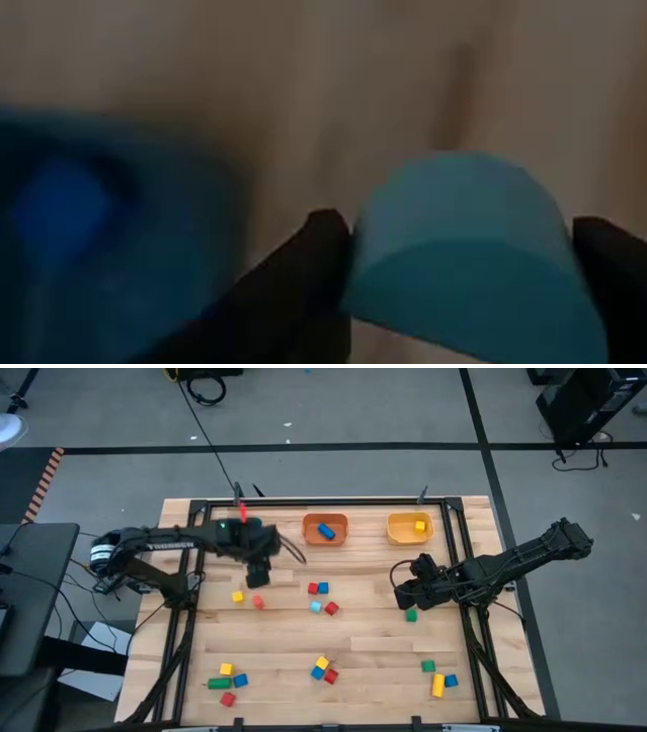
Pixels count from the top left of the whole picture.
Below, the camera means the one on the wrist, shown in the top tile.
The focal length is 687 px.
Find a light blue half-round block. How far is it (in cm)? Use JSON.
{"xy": [472, 269], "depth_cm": 8.2}
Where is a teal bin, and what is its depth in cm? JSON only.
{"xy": [64, 271], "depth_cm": 27.5}
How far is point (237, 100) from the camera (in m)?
0.255
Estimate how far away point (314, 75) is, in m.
0.248
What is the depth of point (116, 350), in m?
0.277
